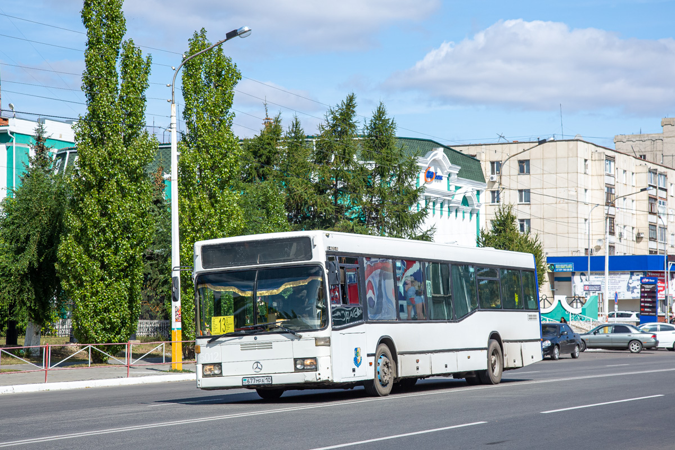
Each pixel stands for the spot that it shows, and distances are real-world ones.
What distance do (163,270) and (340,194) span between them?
947cm

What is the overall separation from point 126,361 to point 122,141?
7.81 metres

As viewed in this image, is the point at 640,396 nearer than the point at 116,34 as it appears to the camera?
Yes

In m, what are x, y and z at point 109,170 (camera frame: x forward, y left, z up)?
(29.09, 7.79, 1.85)

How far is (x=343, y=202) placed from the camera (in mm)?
42656

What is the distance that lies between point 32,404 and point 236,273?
539 centimetres

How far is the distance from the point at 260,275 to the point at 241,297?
51cm

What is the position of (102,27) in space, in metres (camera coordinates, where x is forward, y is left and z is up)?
(29.56, 8.15, 6.84)

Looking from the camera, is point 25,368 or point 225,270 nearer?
point 225,270

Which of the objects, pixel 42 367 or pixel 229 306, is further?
pixel 42 367

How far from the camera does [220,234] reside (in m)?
31.4

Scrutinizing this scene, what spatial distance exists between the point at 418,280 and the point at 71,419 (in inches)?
285

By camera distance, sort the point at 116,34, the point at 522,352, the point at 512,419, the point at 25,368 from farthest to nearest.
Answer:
the point at 116,34 → the point at 25,368 → the point at 522,352 → the point at 512,419

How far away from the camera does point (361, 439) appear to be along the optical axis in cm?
969

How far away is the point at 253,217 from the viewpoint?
40.5 m

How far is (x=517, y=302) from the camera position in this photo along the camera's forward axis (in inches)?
813

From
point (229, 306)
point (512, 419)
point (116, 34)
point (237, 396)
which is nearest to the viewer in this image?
point (512, 419)

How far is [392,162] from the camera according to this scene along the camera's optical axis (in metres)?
42.3

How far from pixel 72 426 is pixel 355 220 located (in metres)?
31.1

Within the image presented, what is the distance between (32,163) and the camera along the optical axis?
36312mm

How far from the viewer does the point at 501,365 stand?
775 inches

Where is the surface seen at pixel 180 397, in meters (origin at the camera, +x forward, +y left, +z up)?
(17.28, 3.19, -3.51)

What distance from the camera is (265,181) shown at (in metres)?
44.8
